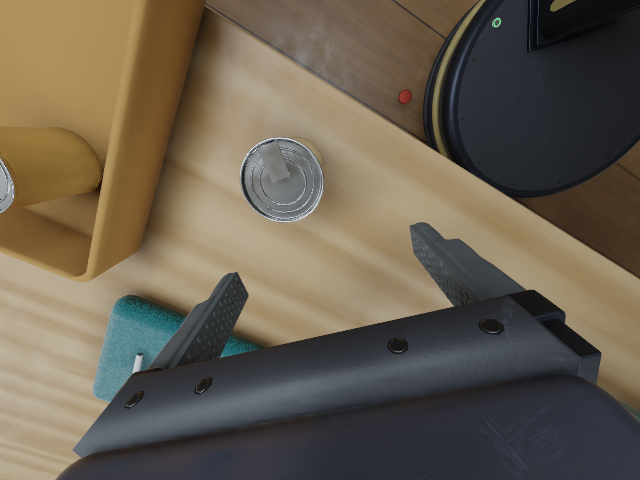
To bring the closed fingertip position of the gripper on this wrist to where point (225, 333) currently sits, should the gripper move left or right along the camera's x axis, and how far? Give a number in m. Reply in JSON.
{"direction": "left", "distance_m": 0.052}

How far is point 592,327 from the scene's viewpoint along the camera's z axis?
33.4 cm

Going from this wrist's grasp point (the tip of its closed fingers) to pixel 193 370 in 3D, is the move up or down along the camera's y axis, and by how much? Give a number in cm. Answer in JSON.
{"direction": "down", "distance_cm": 2.3}

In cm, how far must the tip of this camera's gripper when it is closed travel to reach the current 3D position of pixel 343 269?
15.3

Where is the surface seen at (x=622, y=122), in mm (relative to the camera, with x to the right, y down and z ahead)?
(804, -312, 647)

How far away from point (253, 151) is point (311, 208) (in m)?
0.05

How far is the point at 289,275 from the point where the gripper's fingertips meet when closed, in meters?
0.16

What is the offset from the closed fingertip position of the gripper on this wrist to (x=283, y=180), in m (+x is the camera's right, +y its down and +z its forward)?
(-0.027, -0.056, 0.013)

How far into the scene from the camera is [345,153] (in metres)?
0.25

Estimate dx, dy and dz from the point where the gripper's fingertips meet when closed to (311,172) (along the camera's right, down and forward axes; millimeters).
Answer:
(-8, -60, 10)

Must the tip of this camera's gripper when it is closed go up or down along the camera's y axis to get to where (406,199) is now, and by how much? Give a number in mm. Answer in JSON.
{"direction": "up", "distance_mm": 59}

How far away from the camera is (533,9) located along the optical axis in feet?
1.82

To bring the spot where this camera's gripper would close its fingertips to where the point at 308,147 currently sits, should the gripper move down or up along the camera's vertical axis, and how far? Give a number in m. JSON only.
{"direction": "up", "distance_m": 0.079}

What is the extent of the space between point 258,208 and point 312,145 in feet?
0.28

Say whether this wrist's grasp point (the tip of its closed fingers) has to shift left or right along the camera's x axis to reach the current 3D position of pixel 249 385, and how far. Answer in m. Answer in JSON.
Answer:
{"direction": "left", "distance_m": 0.019}

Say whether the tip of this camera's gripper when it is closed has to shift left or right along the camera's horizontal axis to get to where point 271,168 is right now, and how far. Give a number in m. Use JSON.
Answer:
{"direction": "left", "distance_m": 0.035}

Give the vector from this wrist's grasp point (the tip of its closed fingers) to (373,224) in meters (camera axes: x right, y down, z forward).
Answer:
(0.059, -0.032, 0.125)

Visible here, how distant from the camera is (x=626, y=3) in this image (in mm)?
415

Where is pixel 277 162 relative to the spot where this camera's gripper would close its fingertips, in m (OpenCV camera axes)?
(-0.030, -0.066, 0.006)

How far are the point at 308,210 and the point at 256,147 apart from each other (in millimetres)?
54
